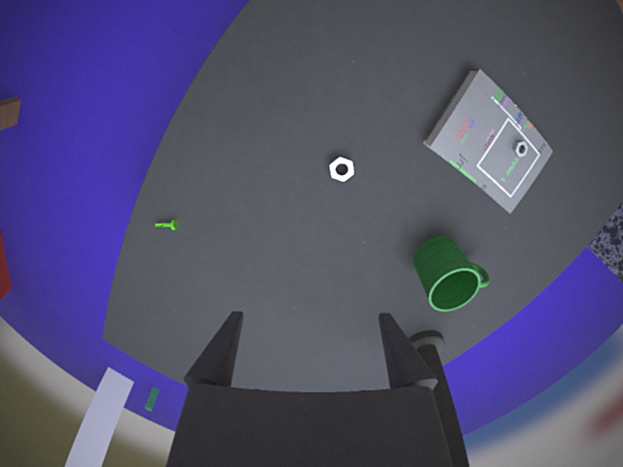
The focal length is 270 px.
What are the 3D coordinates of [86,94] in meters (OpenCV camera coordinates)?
(-1.015, -0.625, 0.829)

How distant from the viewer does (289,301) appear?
1.445 feet

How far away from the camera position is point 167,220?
0.37 meters

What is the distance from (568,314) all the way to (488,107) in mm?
2525

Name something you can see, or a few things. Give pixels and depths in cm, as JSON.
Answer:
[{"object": "book", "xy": [489, 140], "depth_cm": 27.3}, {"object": "nut", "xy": [341, 174], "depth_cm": 32.1}, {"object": "bolt", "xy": [172, 224], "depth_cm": 35.5}, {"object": "mug", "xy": [443, 263], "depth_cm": 32.5}]

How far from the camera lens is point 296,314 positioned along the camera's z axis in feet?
1.50

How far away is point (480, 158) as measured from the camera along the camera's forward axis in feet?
0.94

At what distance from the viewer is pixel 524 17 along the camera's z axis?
19.9 centimetres

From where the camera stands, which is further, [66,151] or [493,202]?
[66,151]

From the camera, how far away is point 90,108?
86.5cm

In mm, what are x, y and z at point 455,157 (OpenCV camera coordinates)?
(171, -91, 288)

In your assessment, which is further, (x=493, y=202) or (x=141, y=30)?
(x=141, y=30)

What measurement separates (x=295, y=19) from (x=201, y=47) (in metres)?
0.80

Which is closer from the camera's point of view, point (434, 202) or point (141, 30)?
point (434, 202)

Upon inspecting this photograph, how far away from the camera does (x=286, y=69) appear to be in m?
0.27

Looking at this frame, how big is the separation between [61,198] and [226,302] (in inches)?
57.58

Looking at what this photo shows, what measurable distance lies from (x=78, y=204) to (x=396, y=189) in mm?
1592

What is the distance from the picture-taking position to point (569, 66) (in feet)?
0.71
